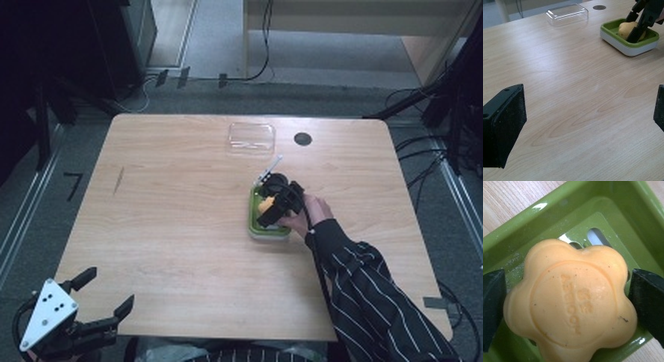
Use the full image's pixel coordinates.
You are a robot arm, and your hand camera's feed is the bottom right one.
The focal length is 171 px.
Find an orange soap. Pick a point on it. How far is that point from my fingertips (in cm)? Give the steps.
Where the fingertips would meet: at (571, 287), depth ~ 11.2 cm
Orange soap: at (570, 301), depth ~ 6.6 cm
Ahead = object depth - fingertip depth = 6.6 - 11.2 = -4.6 cm
Right of the fingertips ~ -0.4 cm
Down from the fingertips ~ 0.2 cm
Distance = sqrt(ahead**2 + right**2 + down**2) = sqrt((-4.6)**2 + (-0.4)**2 + 0.2**2) = 4.6 cm
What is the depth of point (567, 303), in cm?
6.6
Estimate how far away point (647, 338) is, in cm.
8.3
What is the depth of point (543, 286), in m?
0.07
